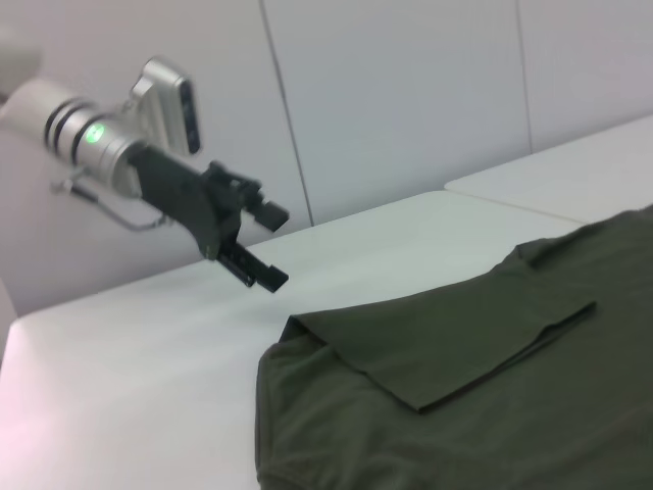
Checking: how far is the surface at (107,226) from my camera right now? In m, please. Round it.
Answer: The surface at (107,226) appears at a camera distance of 0.80 m.
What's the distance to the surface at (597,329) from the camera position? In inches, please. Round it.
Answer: The surface at (597,329) has a depth from the camera of 18 in.
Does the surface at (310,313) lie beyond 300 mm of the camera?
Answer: yes
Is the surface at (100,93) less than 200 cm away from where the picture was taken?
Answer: yes
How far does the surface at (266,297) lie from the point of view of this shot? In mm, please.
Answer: Along the camera's viewing axis, the surface at (266,297) is 650 mm out.
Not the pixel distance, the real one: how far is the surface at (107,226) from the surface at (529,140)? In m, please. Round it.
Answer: The distance separating the surface at (107,226) and the surface at (529,140) is roughly 0.66 m.
